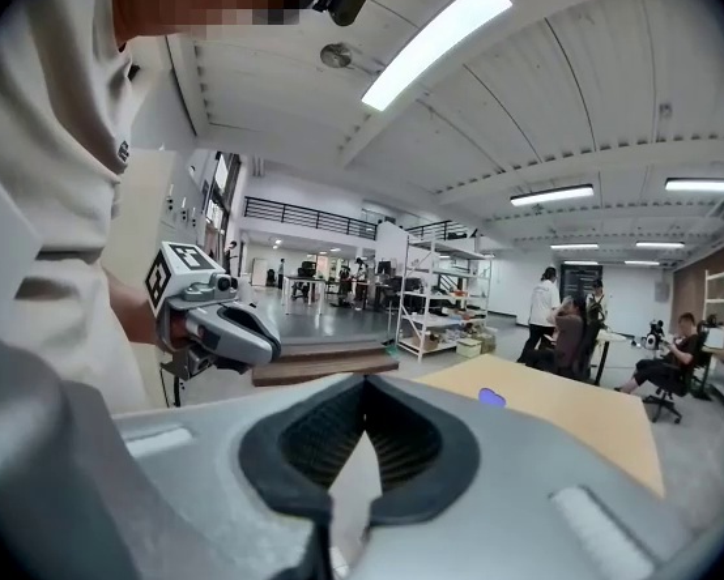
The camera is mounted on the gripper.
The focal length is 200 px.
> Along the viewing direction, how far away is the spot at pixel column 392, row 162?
255.9 centimeters
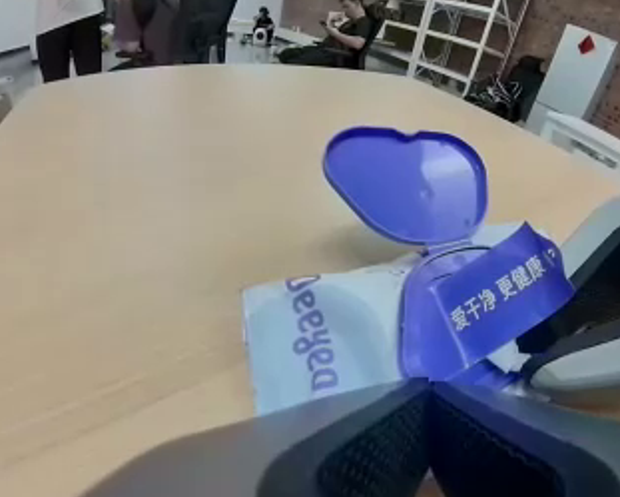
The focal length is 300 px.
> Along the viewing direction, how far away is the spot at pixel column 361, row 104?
52.4 centimeters
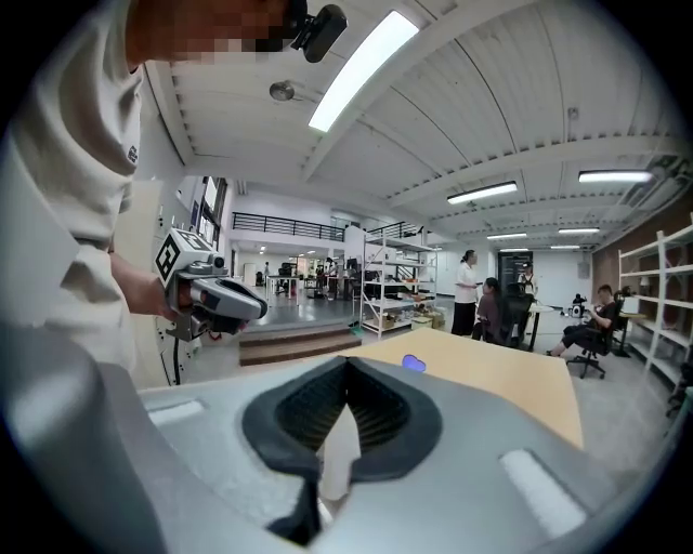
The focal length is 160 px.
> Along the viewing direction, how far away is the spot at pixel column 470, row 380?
51.8 centimeters
